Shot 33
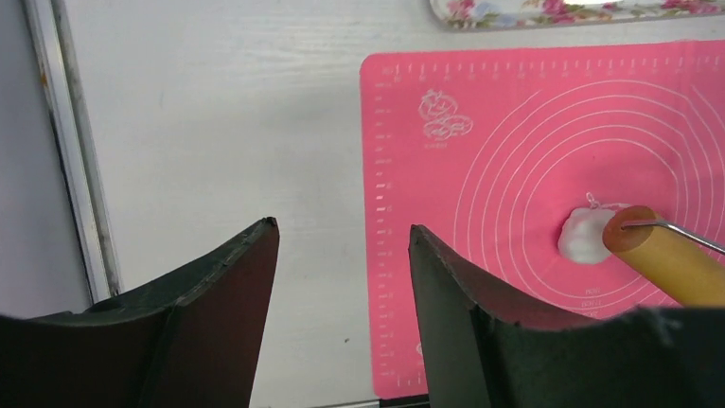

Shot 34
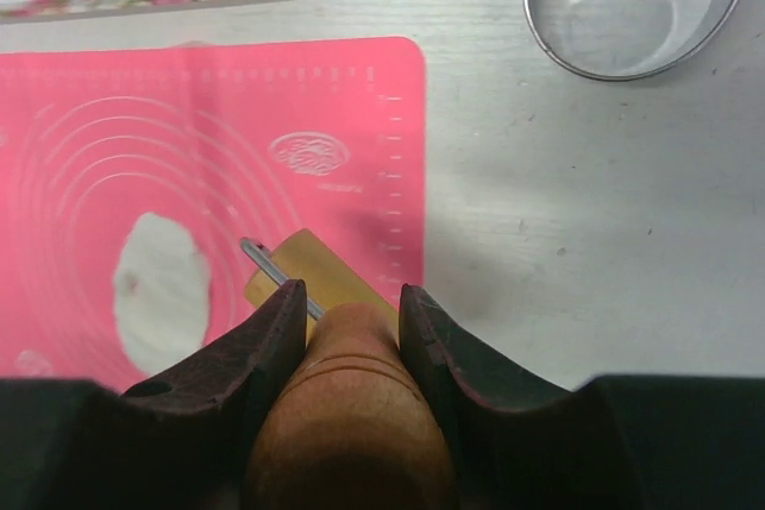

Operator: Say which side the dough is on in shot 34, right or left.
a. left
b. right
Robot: a
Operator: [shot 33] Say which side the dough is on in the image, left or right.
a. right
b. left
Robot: a
